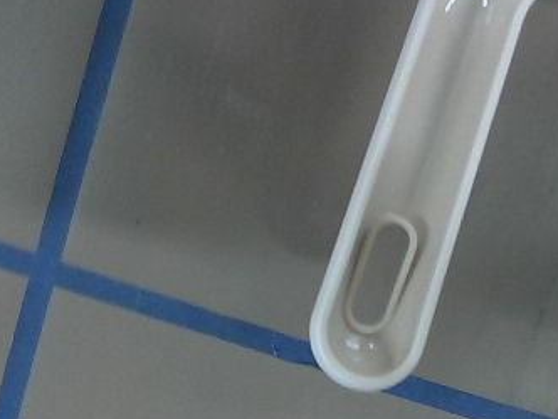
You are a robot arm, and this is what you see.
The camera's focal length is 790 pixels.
Q1. How far does pixel (155, 61) lie from the point of view of this shot, in cm? Leave out the unit.
A1. 29.9

Q2. Are the camera and pixel (105, 305) separated by more than 10 cm? (Y/N)
A2. Y.

Q3. Distance from camera to pixel (268, 365): does it exceed 60 cm? (Y/N)
A3. N.

Q4. How much distance separates the camera from pixel (66, 409), in cm? Leave out the unit.
A4. 31.0

Q5. I need to know: is pixel (491, 231) over 57 cm from the camera? (Y/N)
A5. N.

Q6. Depth of pixel (288, 162) from the viewer, in cm? Leave out the unit.
A6. 30.0

